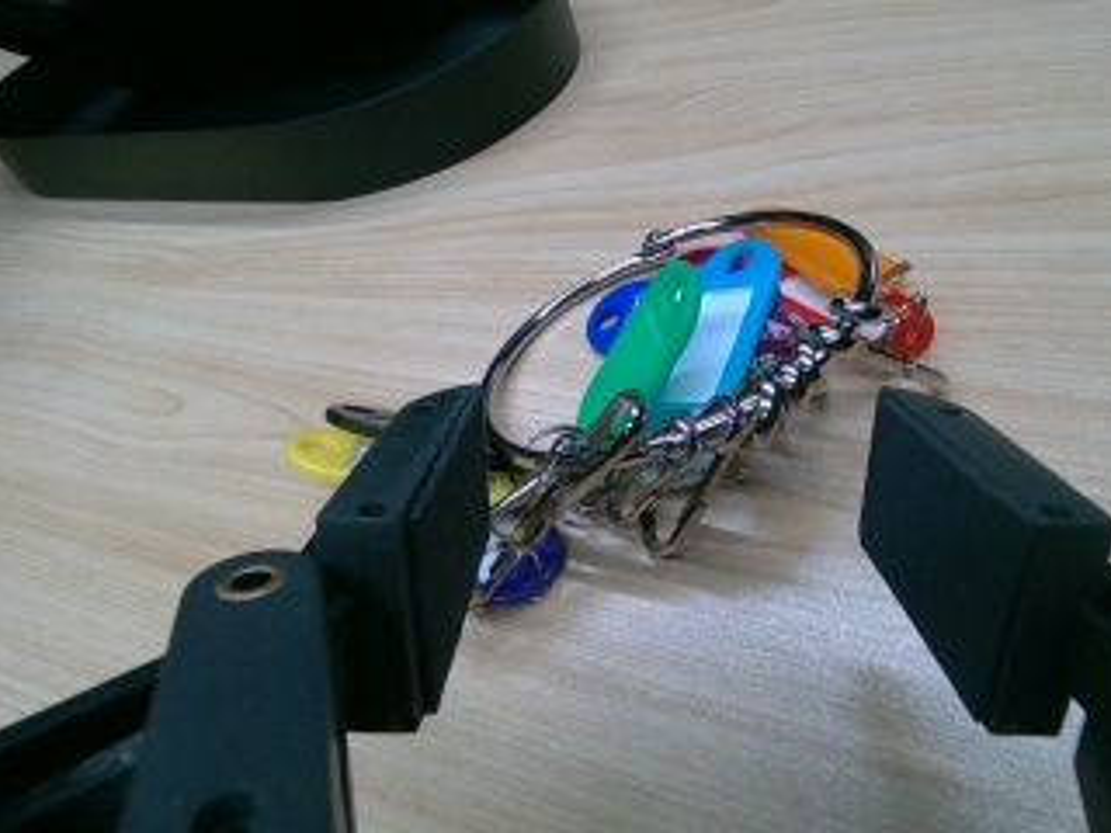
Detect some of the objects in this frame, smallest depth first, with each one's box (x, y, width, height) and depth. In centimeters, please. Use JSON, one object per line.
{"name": "plastic key tag", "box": [576, 260, 125, 170], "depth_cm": 13.6}
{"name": "plastic key tag", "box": [476, 528, 90, 79], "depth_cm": 13.8}
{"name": "plastic key tag", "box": [285, 427, 86, 59], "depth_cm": 14.3}
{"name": "plastic key tag", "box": [649, 239, 132, 184], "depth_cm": 15.5}
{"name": "plastic key tag", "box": [746, 226, 115, 72], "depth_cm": 16.3}
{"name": "plastic key tag", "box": [781, 274, 52, 52], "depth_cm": 16.9}
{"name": "plastic key tag", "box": [587, 281, 62, 73], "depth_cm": 18.6}

